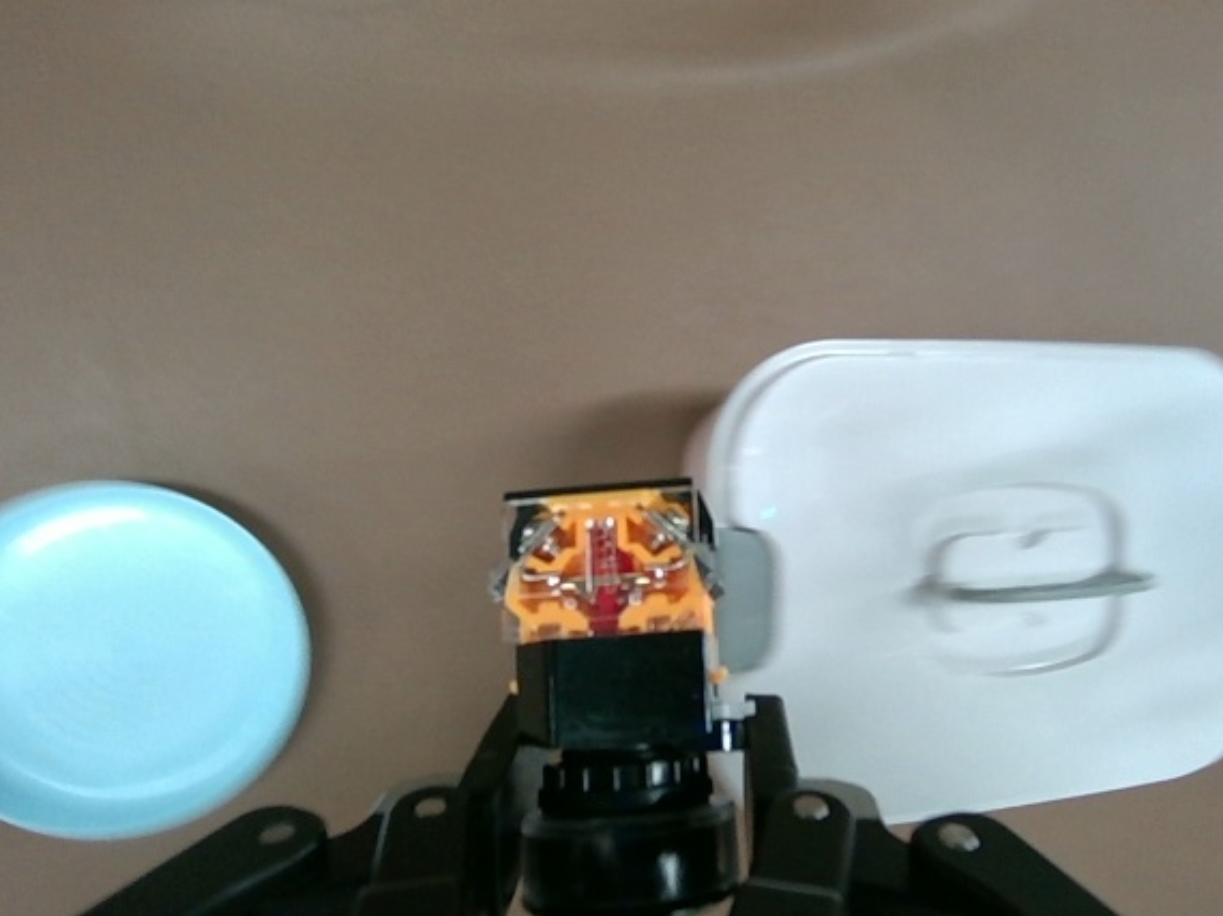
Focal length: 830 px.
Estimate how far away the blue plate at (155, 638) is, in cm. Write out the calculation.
Real size ≈ 18.2 cm
Opposite edges: (154, 488), (154, 829)
Apparent size = 829 - 488 = 341 px
Distance from the camera = focal length · real size / apparent size = 830 · 18.2 / 341 = 44.3 cm
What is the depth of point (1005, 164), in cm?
58.5
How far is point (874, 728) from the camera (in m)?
0.399
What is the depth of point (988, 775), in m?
0.419
